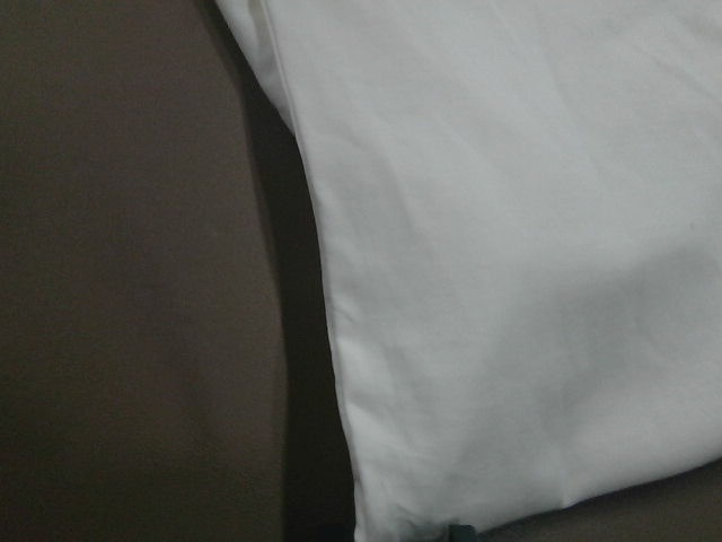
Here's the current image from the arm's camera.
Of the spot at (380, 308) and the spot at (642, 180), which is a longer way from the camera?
The spot at (642, 180) is more distant.
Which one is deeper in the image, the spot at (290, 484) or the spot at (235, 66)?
The spot at (235, 66) sits farther back.
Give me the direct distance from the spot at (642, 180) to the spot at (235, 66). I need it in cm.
I get 17.8 centimeters.
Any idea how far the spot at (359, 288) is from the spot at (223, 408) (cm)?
I get 5.9 centimeters.
